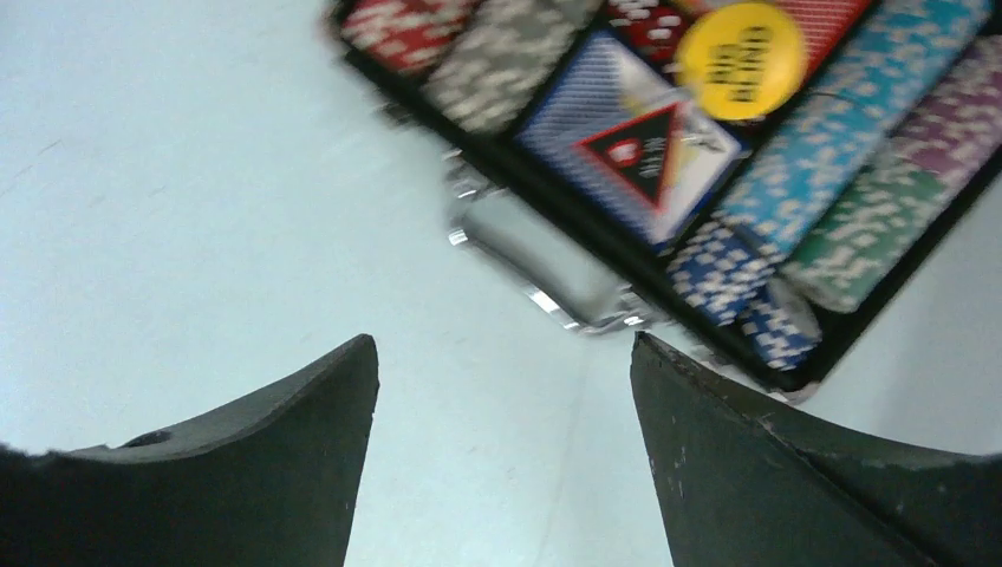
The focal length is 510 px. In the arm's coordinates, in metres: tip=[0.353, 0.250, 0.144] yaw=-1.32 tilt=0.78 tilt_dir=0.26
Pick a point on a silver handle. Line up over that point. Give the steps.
Silver handle: at (539, 254)
Where the gripper would land: (505, 291)
Gap right in the image ≈ 0.018 m
Gap up in the image ≈ 0.020 m
Image right, in the arm's axes = (cos(yaw), sin(yaw)) = (cos(-1.32), sin(-1.32)) = (0.248, -0.969)
Image up, in the arm's axes = (-sin(yaw), cos(yaw)) = (0.969, 0.248)
Move = gap right * image right + gap up * image up = 0.018 * (0.248, -0.969) + 0.020 * (0.969, 0.248) = (0.024, -0.012) m
New position = tip + move = (0.353, 0.250) + (0.024, -0.012) = (0.377, 0.238) m
Length of the move = sqrt(0.024^2 + (-0.012)^2) = 0.027 m
Lined up before moving (within 0.02 m)? 0.027 >= 0.02, so no
